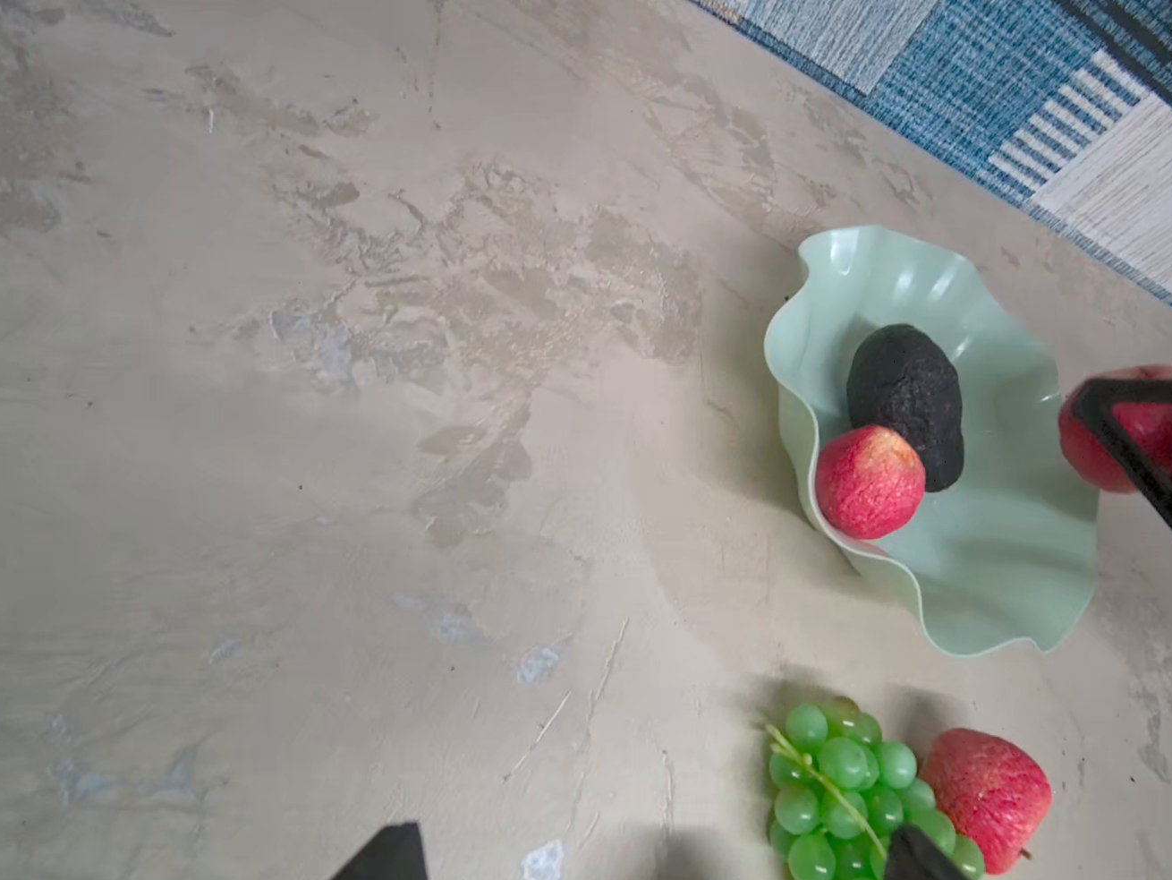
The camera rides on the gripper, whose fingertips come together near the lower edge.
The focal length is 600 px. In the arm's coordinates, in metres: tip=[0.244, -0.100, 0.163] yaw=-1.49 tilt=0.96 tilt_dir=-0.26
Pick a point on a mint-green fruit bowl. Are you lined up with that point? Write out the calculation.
Mint-green fruit bowl: pixel (989, 561)
Going straight down, the gripper lands at: (467, 832)
Offset right in the picture ≈ 0.274 m
Offset up in the picture ≈ 0.127 m
Picture right, in the arm's axes = (cos(yaw), sin(yaw)) = (cos(-1.49), sin(-1.49)) = (0.081, -0.997)
Picture up, in the arm's axes = (-sin(yaw), cos(yaw)) = (0.997, 0.081)
Move = offset right × picture right + offset up × picture up = 0.274 × (0.081, -0.997) + 0.127 × (0.997, 0.081) = (0.149, -0.263) m
Goal = tip + move = (0.244, -0.100) + (0.149, -0.263) = (0.393, -0.363) m
Distance to move = √(0.149² + (-0.263)²) = 0.302 m
Lined up (within 0.02 m)? 0.302 ≥ 0.02, so no
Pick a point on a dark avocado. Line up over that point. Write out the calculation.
Dark avocado: pixel (906, 393)
Going straight down, the gripper lands at: (467, 832)
Offset right in the picture ≈ 0.194 m
Offset up in the picture ≈ 0.195 m
Picture right, in the arm's axes = (cos(yaw), sin(yaw)) = (cos(-1.49), sin(-1.49)) = (0.081, -0.997)
Picture up, in the arm's axes = (-sin(yaw), cos(yaw)) = (0.997, 0.081)
Move = offset right × picture right + offset up × picture up = 0.194 × (0.081, -0.997) + 0.195 × (0.997, 0.081) = (0.210, -0.178) m
Goal = tip + move = (0.244, -0.100) + (0.210, -0.178) = (0.454, -0.278) m
Distance to move = √(0.210² + (-0.178)²) = 0.275 m
Lined up before moving (within 0.02 m)? 0.275 ≥ 0.02, so no
